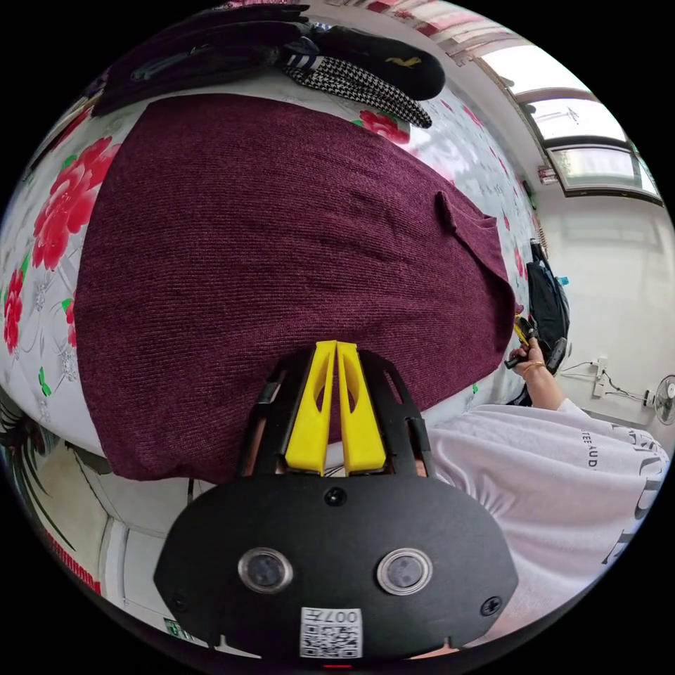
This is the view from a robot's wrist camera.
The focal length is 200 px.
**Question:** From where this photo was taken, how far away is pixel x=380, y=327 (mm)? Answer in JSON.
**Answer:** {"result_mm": 259}

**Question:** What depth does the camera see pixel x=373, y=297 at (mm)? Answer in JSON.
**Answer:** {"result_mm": 255}

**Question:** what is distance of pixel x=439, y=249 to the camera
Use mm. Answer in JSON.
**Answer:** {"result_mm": 316}

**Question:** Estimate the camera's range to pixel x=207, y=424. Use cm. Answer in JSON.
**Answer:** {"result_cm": 15.1}

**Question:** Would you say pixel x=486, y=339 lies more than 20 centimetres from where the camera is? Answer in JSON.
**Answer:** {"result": true}

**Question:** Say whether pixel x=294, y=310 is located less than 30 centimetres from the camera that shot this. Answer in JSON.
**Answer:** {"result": true}

